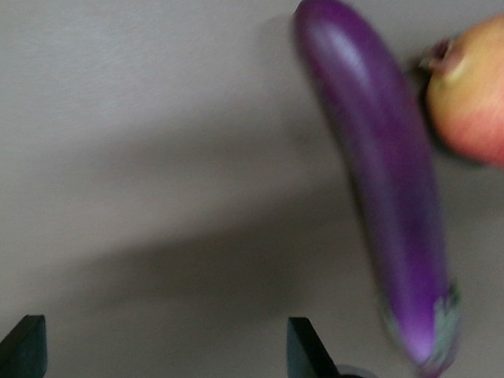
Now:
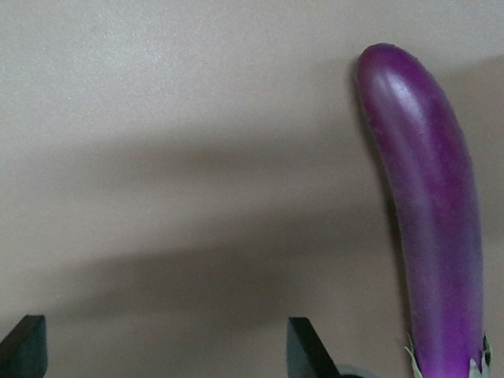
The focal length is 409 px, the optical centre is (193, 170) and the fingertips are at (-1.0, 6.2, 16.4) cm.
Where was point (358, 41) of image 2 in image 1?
out of view
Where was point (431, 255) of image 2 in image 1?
[386, 201]
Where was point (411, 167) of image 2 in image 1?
[356, 115]
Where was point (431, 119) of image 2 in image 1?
[369, 63]
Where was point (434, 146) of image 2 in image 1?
[373, 90]
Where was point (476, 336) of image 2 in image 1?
[440, 278]
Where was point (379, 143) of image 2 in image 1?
[324, 96]
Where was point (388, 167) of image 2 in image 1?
[337, 120]
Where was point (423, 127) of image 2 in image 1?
[362, 73]
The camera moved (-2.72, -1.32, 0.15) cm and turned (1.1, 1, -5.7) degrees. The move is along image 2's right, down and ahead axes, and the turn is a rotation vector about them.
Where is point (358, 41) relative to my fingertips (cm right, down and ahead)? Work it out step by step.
In image 1: out of view, so can't triangulate
Depth ≈ 21.2 cm
Right of the camera = (x − centre x) × depth ÷ focal length = (358 − 193) × 21.2 ÷ 409 = 8.6 cm
Down from the camera = (y − centre y) × depth ÷ focal length = (41 − 170) × 21.2 ÷ 409 = -6.7 cm
Offset = (right, down, depth) − fingertips = (8.6, -6.7, 21.2) − (-1.0, 6.2, 16.4) = (9.6, -12.9, 4.8) cm
Would closing now pinch that exact spot? no
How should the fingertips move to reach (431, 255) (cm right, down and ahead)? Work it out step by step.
In image 1: (386, 201)
Lens distortion: small
Corrected for the turn = (386, 201) rotated by (-1.1, -1, 5.7) degrees = (373, 227)
Shift in x = 373 − 431 = -58 px
Pixels from centre = 373 − 193 = 180 px
Depth = (focal length × move right − pixels from centre × move ahead) ÷ shift = (409 × (-2.72) − 180 × 0.15) ÷ (-58) = (-1112.48 − 27) ÷ (-58) = -1139.48 ÷ (-58) = 19.6 cm
Right of the camera = (x − centre x) × depth ÷ focal length = (431 − 193) × 19.6 ÷ 409 = 11.4 cm
Down from the camera = (y − centre y) × depth ÷ focal length = (255 − 170) × 19.6 ÷ 409 = 4.1 cm
Offset = (right, down, depth) − fingertips = (11.4, 4.1, 19.6) − (-1.0, 6.2, 16.4) = (12.4, -2.1, 3.2) cm
Would closing now pinch that exact spot? no
